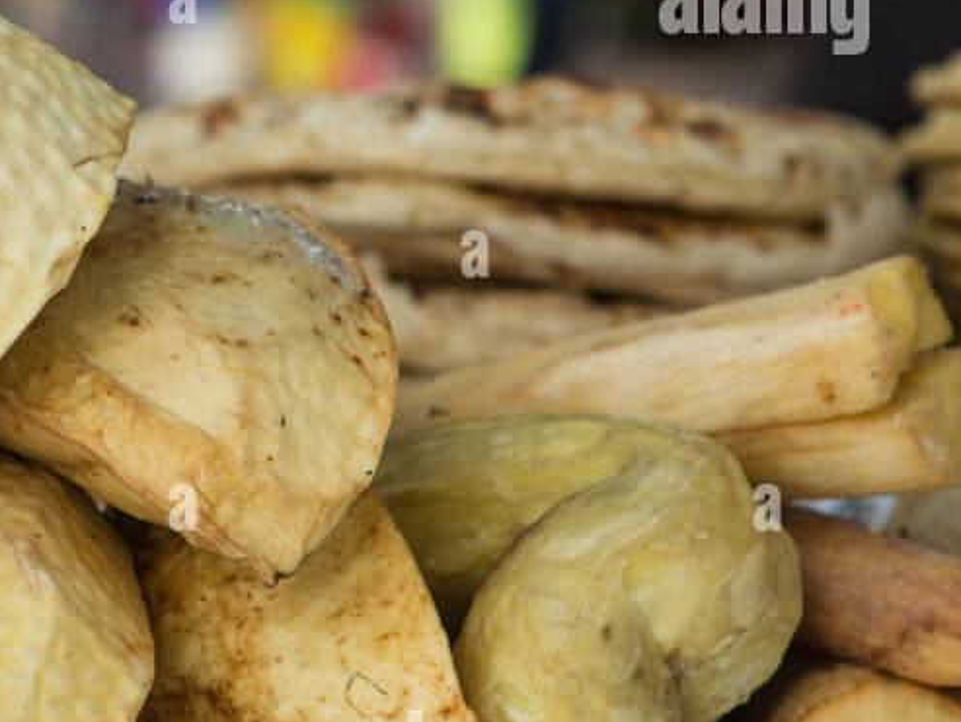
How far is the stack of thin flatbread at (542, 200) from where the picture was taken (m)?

1.161 m

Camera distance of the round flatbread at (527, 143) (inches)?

45.3 in

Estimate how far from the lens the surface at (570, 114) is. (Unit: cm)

116.2 cm

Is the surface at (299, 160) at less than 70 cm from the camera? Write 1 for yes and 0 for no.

0

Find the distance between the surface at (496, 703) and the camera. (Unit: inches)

36.2 in

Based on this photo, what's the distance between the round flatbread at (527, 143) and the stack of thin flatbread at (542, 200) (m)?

0.020 m

